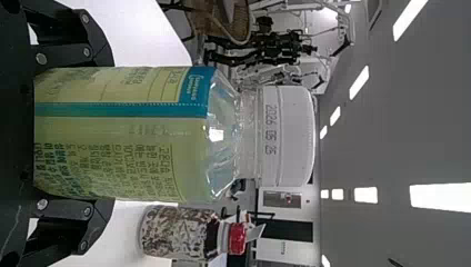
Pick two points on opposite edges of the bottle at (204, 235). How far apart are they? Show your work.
Real size ≈ 13.5 cm
Opposite edges: (140, 230), (245, 239)
Apparent size = √((245 − 140)² + (239 − 230)²) = 105 px
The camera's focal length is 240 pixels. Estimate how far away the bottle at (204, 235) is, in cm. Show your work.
Depth = focal length × real size ÷ apparent size = 240 × 13.5 ÷ 105 = 30.9 cm
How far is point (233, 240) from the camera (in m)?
0.30
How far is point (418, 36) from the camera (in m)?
3.15
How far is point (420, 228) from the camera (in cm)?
294.4
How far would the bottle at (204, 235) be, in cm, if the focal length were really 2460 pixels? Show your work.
Depth = focal length × real size ÷ apparent size = 2460 × 13.5 ÷ 105 = 316.3 cm
